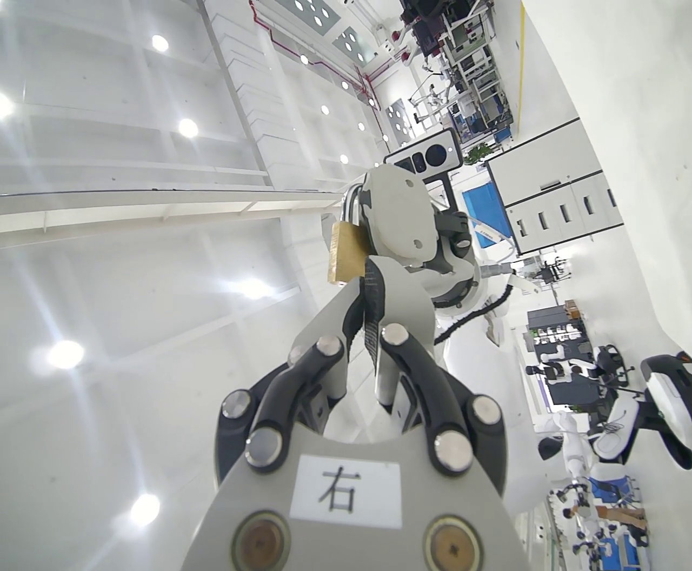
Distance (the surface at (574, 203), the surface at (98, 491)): 4.94 m.
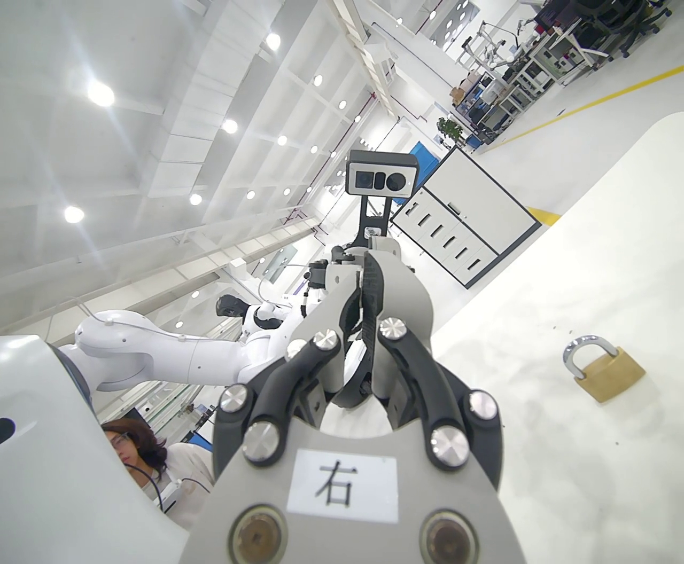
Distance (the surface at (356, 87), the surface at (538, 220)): 5.47 m.
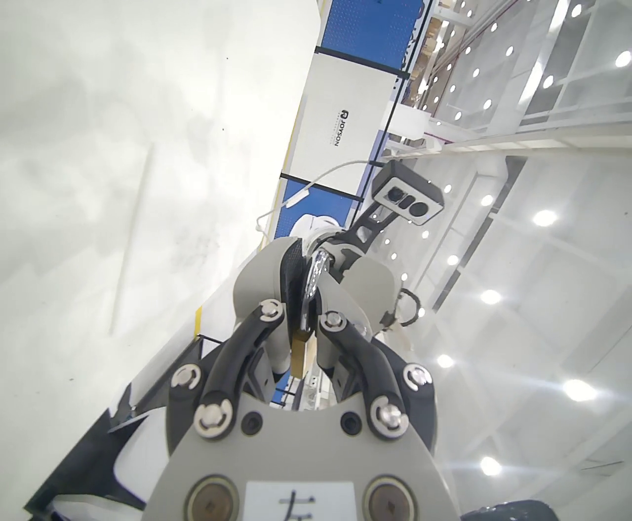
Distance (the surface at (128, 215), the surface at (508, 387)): 6.37 m.
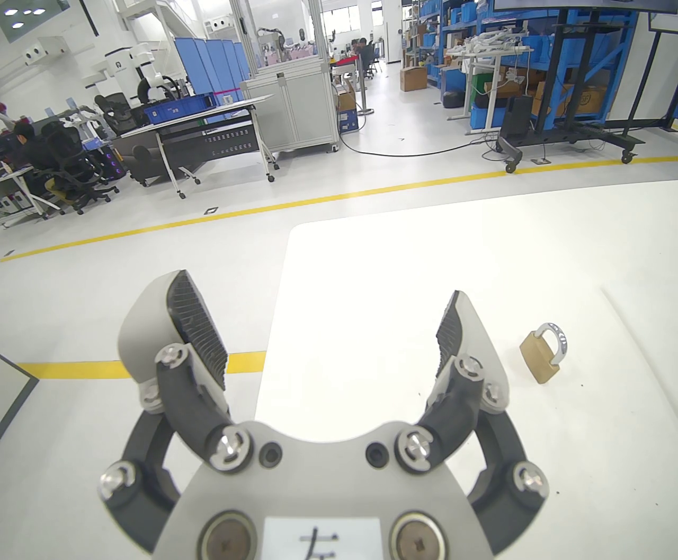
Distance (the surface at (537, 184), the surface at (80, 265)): 3.77 m.
